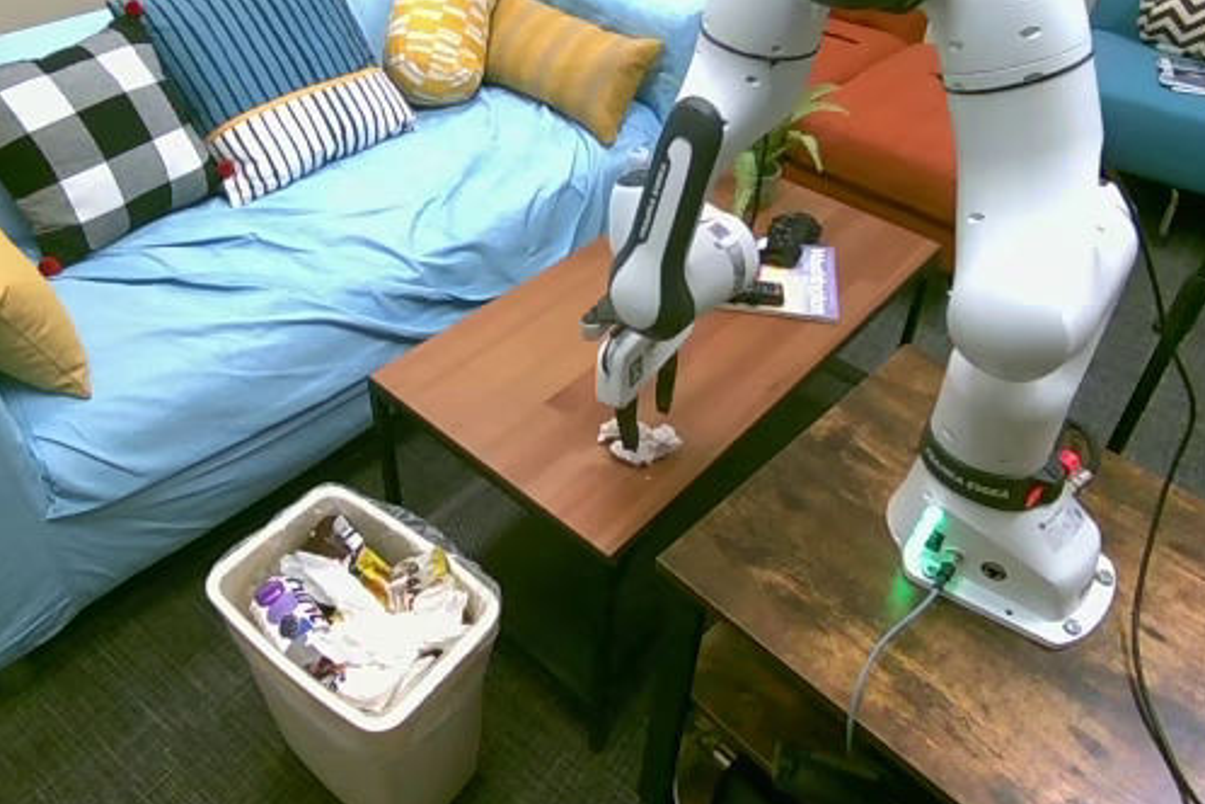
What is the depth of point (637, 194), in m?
1.037
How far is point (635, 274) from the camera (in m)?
0.959
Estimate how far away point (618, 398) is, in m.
1.091
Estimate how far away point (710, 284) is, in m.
0.971
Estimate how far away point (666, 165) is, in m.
0.907
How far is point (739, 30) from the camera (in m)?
0.850
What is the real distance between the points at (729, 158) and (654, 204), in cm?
8.5
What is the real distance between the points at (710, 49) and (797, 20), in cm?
8.3
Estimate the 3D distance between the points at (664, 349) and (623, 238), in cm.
18.0
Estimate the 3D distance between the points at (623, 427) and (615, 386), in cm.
10.5
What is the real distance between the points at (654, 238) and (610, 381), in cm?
22.1
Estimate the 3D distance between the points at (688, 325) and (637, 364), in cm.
16.8
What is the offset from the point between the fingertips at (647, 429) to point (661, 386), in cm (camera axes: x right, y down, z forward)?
2.0, -5.4, 1.0
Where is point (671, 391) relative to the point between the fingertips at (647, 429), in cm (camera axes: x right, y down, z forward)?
3.2, -4.8, 1.1
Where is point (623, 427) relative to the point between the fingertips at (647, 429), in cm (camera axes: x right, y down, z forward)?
-3.4, -1.2, -5.5
